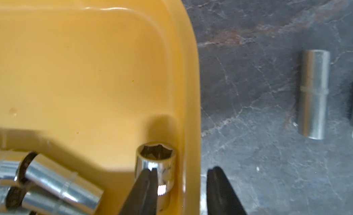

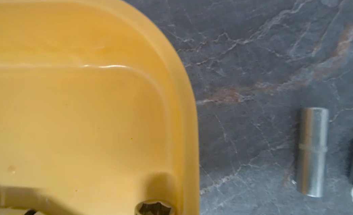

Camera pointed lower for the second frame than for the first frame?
no
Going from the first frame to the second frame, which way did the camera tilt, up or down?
up
